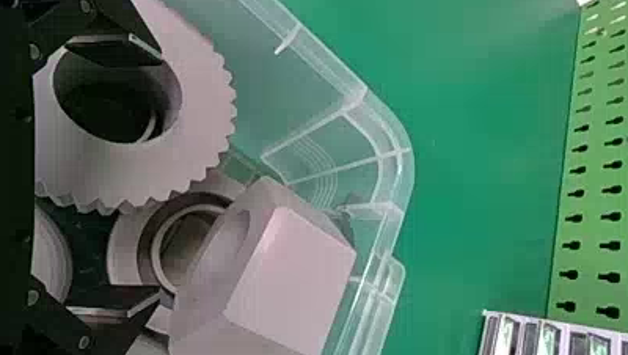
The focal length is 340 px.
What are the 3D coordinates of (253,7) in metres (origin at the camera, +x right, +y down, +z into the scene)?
(-0.029, -0.081, 0.161)

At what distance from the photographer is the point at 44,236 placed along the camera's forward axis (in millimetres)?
168

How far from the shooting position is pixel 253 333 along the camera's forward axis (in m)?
0.13

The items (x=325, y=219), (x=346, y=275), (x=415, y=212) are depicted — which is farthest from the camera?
(x=415, y=212)

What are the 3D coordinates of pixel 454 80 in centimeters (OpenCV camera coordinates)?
(20.3, -14.0, 48.5)

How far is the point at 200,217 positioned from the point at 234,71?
9.5 cm

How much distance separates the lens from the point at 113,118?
221 millimetres

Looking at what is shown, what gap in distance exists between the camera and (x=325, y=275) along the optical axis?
6.00 inches

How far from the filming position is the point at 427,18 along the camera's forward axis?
474 mm

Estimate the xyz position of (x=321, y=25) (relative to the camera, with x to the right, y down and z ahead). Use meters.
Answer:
(0.008, -0.165, 0.367)

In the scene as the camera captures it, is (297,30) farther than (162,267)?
No

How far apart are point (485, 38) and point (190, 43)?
53.7cm

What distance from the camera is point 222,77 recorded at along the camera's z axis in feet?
0.59

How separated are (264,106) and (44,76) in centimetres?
11.5

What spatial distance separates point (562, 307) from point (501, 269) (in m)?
0.14

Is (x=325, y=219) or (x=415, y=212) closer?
(x=325, y=219)

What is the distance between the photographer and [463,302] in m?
0.42

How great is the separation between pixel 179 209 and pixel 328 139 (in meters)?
0.10

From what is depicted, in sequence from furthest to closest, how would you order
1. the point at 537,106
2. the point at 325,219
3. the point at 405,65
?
the point at 537,106, the point at 405,65, the point at 325,219

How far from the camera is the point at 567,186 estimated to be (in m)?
0.60

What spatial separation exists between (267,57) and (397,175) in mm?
96

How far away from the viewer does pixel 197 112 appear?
0.17m

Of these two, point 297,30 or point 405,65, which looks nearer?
point 297,30
